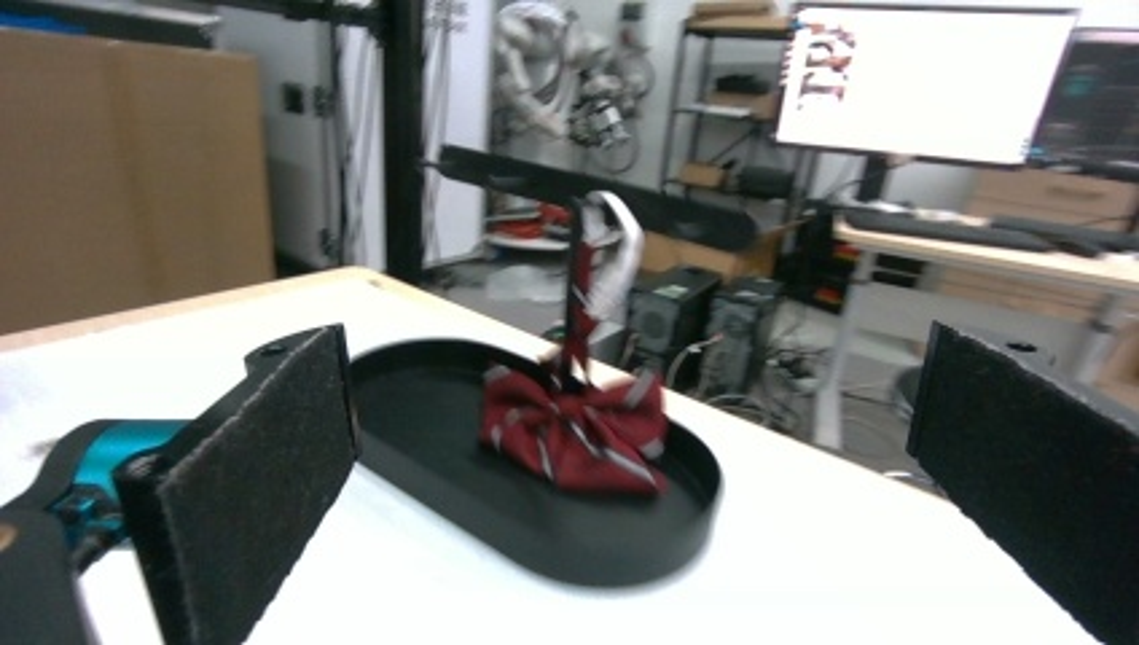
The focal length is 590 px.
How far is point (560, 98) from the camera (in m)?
3.223
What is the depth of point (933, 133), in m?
1.525
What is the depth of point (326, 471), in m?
0.083
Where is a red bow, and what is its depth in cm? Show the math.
Pixel: (584, 436)
Edges: (482, 428), (665, 434)
Size in pixels = sqrt((665 - 482)**2 + (434 - 428)**2) = 183 px
True size ~ 12.7 cm
Depth = focal length * true size / size in pixels = 590 * 12.7 / 183 = 40.9 cm
